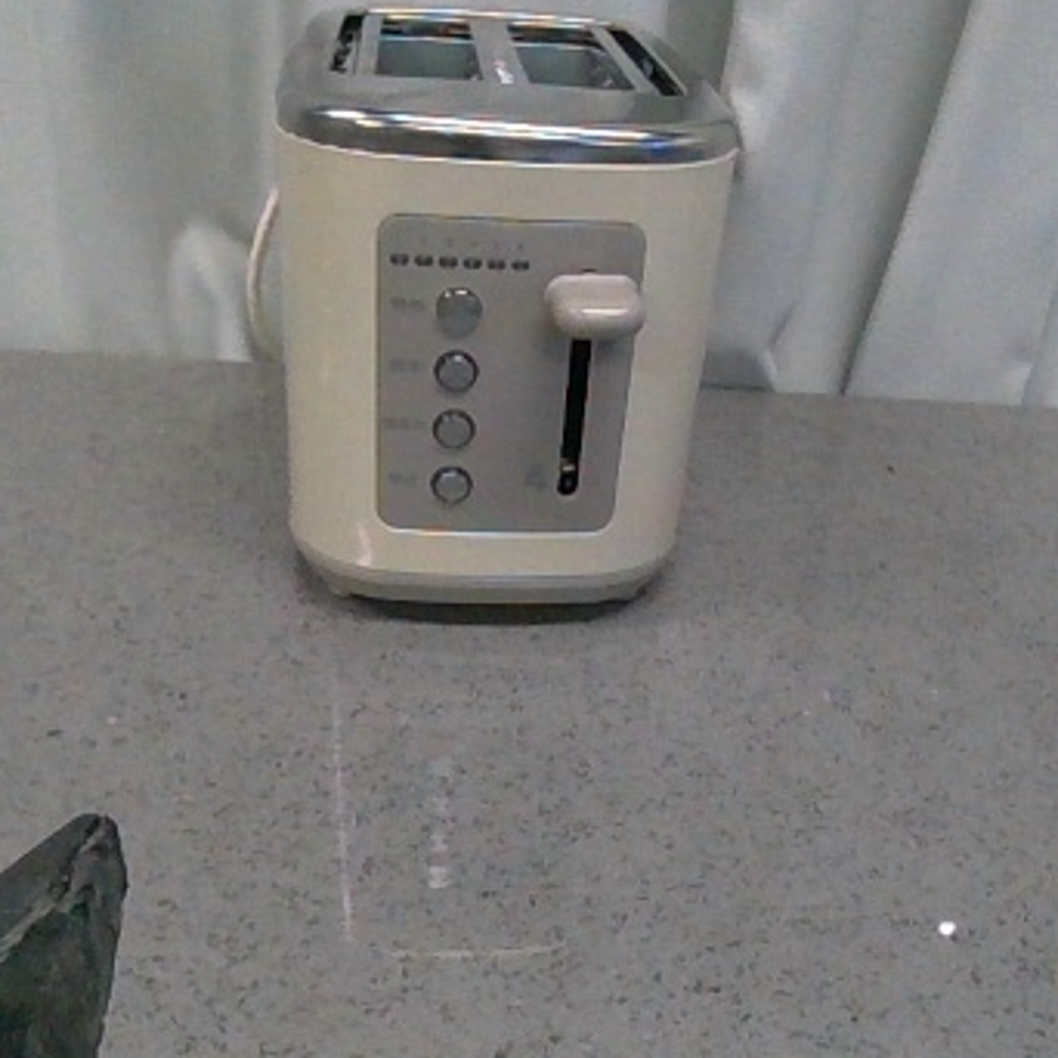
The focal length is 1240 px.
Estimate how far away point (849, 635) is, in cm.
49.8
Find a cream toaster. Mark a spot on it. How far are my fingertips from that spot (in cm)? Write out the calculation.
Where the fingertips would meet: at (628, 858), depth: about 10.2 cm
Cream toaster: at (499, 180), depth: about 38.5 cm
Ahead = object depth - fingertip depth = 38.5 - 10.2 = 28.3 cm
Right of the fingertips: about -1.1 cm
Down from the fingertips: about -16.0 cm
Total distance = sqrt(ahead^2 + right^2 + down^2) = sqrt(28.3^2 + (-1.1)^2 + (-16.0)^2) = 32.5 cm
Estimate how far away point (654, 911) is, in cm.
36.3
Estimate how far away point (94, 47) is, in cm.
60.5
